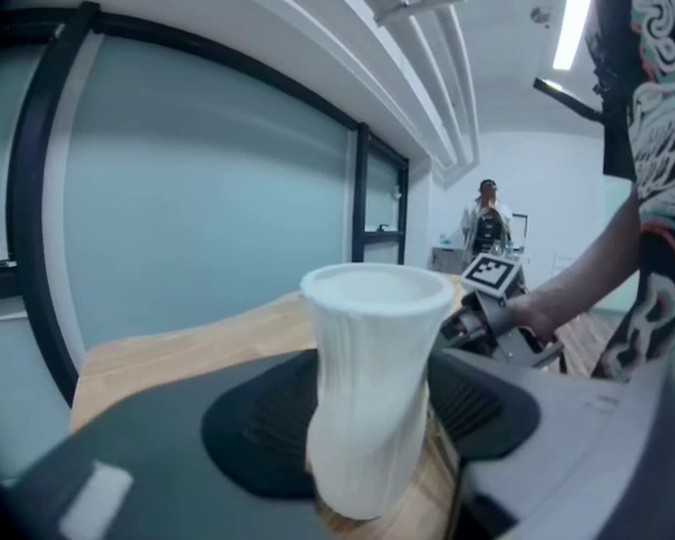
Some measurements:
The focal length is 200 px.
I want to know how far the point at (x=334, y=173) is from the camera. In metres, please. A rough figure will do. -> ~1.3 m.
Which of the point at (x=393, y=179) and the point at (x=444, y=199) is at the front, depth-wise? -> The point at (x=393, y=179).
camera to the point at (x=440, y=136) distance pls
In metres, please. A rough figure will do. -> ~1.7 m.
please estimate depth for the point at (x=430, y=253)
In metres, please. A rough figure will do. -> ~2.3 m.
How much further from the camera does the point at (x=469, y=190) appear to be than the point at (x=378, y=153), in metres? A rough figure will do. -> ~0.7 m.
